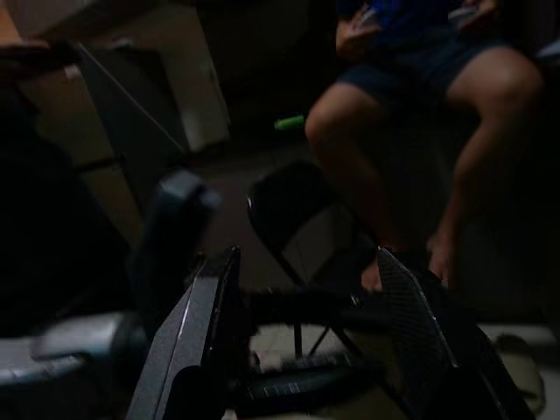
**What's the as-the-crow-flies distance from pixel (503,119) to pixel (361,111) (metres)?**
0.316

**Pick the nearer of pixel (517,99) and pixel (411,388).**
pixel (411,388)

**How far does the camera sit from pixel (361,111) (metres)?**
0.906

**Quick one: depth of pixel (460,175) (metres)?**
0.821

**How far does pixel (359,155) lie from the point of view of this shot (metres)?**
0.917

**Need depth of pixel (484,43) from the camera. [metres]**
0.836

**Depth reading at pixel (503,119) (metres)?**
0.712

